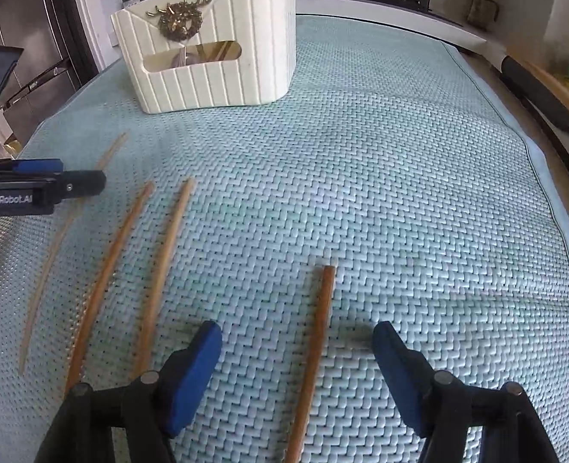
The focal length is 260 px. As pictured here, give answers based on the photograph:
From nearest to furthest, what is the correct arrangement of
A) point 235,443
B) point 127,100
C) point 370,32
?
point 235,443, point 127,100, point 370,32

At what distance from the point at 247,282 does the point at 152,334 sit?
5.8 centimetres

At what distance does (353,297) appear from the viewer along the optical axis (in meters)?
0.125

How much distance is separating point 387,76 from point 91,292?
0.366m

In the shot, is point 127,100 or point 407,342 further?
point 127,100

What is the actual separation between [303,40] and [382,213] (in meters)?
0.360

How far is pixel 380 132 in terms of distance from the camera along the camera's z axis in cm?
19.8

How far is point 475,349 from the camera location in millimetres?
103

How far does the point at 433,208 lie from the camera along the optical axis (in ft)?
0.507

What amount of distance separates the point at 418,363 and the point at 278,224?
103 millimetres

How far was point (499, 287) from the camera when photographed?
12.2cm

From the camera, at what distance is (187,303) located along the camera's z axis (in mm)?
127

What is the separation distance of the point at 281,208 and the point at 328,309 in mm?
66

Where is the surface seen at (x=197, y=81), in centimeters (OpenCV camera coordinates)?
(-8.0, -13.7, 20.2)

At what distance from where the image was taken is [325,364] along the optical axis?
108 mm

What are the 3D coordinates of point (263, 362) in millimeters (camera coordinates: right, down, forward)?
(-10, 60, 110)

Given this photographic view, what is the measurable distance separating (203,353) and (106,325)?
0.076 metres

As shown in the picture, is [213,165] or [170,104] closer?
[213,165]

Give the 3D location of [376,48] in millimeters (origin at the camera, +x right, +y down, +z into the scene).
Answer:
(143, -302, 335)

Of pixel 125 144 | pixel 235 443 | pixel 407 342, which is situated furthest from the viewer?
pixel 125 144

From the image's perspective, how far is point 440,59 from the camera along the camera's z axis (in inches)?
13.44

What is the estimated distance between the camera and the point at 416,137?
0.646ft

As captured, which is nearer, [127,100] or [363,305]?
[363,305]
